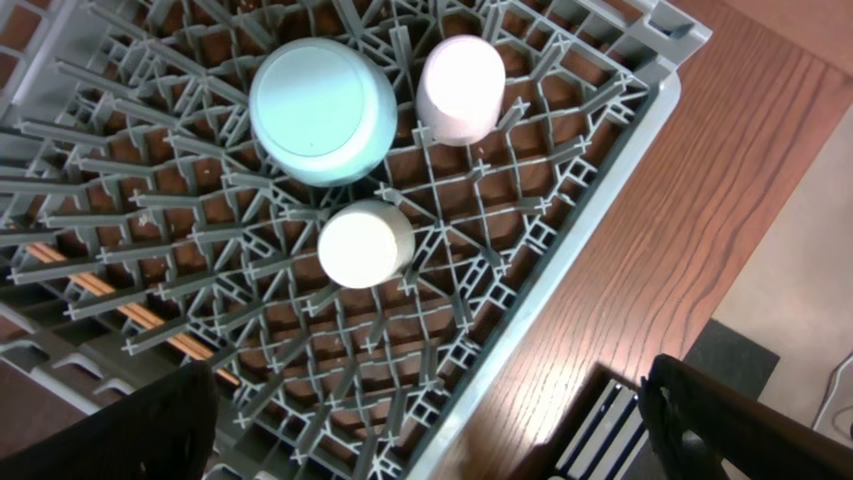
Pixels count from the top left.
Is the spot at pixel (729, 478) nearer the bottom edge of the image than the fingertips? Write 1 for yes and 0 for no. 1
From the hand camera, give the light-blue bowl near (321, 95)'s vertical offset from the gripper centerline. 34 mm up
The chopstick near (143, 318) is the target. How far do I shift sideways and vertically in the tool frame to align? 271 mm left, 171 mm down
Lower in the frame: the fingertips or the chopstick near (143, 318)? the fingertips
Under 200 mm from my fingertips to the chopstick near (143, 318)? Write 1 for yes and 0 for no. 0
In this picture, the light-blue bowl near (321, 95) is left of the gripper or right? left
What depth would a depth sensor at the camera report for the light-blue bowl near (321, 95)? 318 mm
